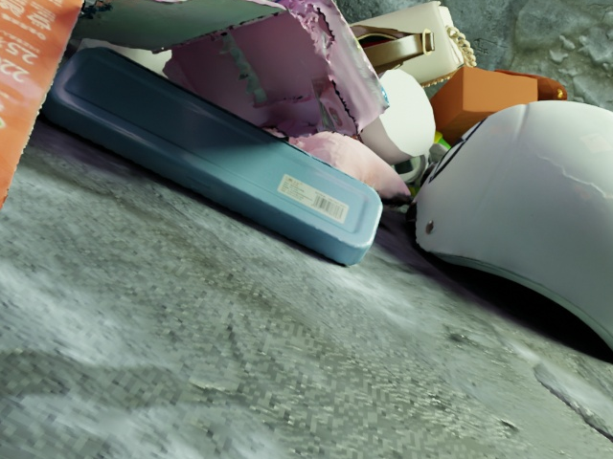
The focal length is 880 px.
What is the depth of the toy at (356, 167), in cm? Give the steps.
Edges: (301, 136), (408, 202)
Actual span ~ 9.6 cm
Span in the image = sqrt((408 - 301)**2 + (202 - 136)**2) = 126 px
Distance = focal length * actual span / span in the image = 880 * 9.6 / 126 = 67.0 cm
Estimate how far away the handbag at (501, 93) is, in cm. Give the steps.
Edges: (437, 131), (559, 82)
Actual span ~ 13.7 cm
Span in the image = sqrt((559 - 437)**2 + (131 - 82)**2) = 131 px
Distance = focal length * actual span / span in the image = 880 * 13.7 / 131 = 92.0 cm
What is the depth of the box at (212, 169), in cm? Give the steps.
Edges: (57, 73), (375, 234)
Actual span ~ 22.1 cm
Span in the image = sqrt((375 - 57)**2 + (234 - 73)**2) = 356 px
Distance = focal length * actual span / span in the image = 880 * 22.1 / 356 = 54.6 cm
